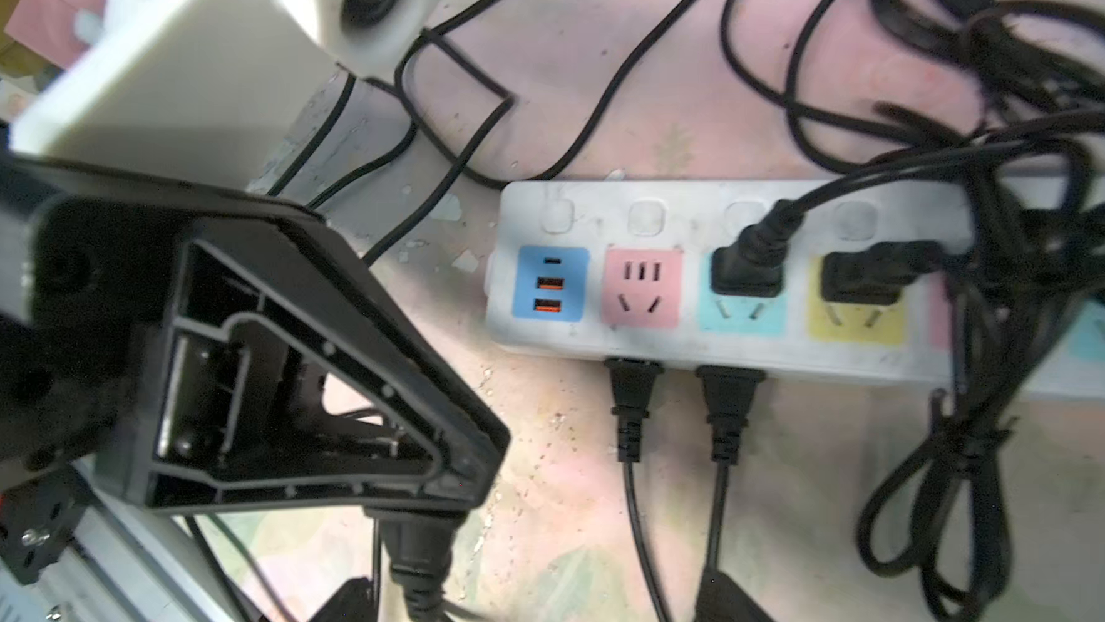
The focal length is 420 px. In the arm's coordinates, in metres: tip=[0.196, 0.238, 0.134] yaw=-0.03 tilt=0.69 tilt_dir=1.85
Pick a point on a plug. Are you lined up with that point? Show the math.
Plug: pixel (866, 277)
Going straight down, the gripper lands at: (584, 507)
Gap right in the image ≈ 0.111 m
Gap up in the image ≈ 0.086 m
Image right, in the arm's axes = (cos(yaw), sin(yaw)) = (cos(-0.03), sin(-0.03)) = (1.000, -0.030)
Image up, in the arm's axes = (-sin(yaw), cos(yaw)) = (0.030, 1.000)
Move = gap right × image right + gap up × image up = 0.111 × (1.000, -0.030) + 0.086 × (0.030, 1.000) = (0.114, 0.083) m
New position = tip + move = (0.196, 0.238) + (0.114, 0.083) = (0.310, 0.321) m
Distance to move = √(0.114² + 0.083²) = 0.141 m
Lined up (within 0.02 m)? 0.141 ≥ 0.02, so no
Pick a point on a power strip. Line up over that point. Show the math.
Power strip: pixel (600, 261)
Going straight down, the gripper lands at: (584, 507)
Gap right in the image ≈ 0.013 m
Gap up in the image ≈ 0.106 m
Image right, in the arm's axes = (cos(yaw), sin(yaw)) = (cos(-0.03), sin(-0.03)) = (1.000, -0.030)
Image up, in the arm's axes = (-sin(yaw), cos(yaw)) = (0.030, 1.000)
Move = gap right × image right + gap up × image up = 0.013 × (1.000, -0.030) + 0.106 × (0.030, 1.000) = (0.016, 0.106) m
New position = tip + move = (0.196, 0.238) + (0.016, 0.106) = (0.212, 0.344) m
Distance to move = √(0.016² + 0.106²) = 0.107 m
Lined up before the move (within 0.02 m)? 0.107 ≥ 0.02, so no
